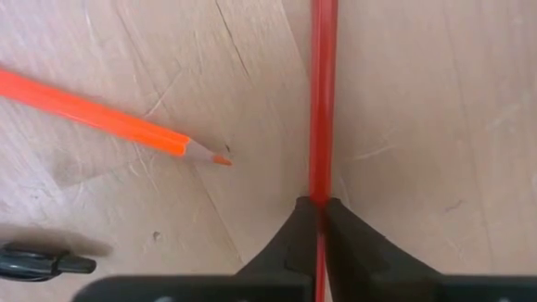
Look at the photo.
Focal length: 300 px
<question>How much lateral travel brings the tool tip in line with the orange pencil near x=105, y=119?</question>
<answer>The sideways correction needed to align the end effector with the orange pencil near x=105, y=119 is 3 inches left.</answer>
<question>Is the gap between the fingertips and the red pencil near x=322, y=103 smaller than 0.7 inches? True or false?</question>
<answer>False</answer>
